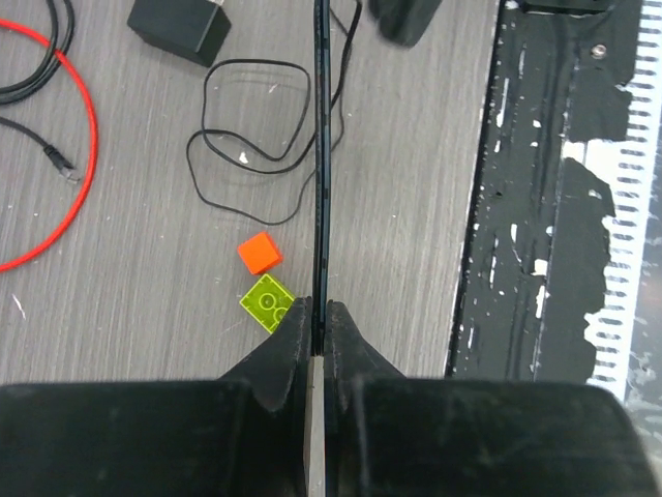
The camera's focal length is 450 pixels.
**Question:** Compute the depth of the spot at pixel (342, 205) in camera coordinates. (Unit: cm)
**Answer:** Depth: 36.9 cm.

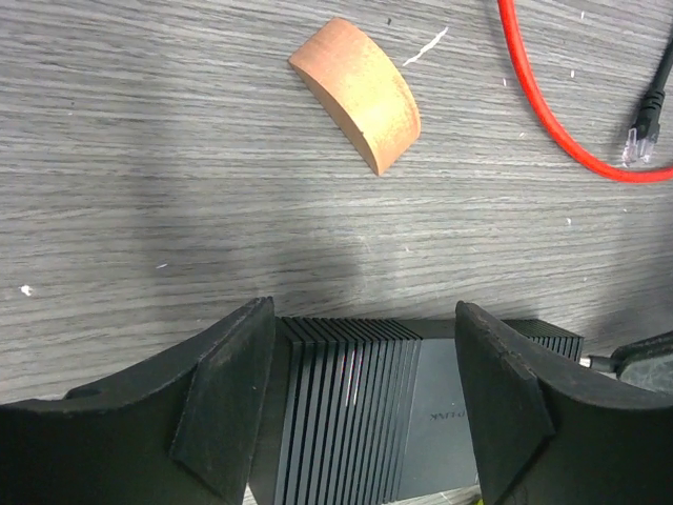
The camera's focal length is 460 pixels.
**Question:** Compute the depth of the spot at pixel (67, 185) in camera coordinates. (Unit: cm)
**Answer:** Depth: 13.7 cm.

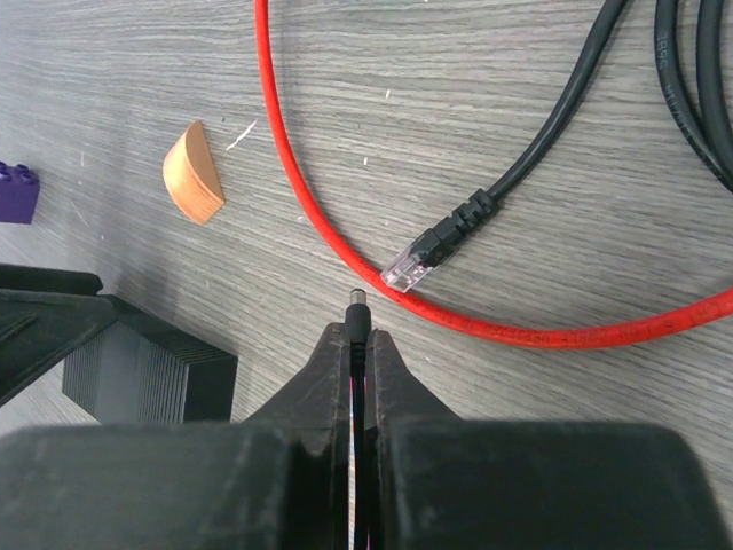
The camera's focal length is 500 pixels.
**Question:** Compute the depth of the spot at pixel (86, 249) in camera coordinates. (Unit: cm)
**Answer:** Depth: 36.0 cm.

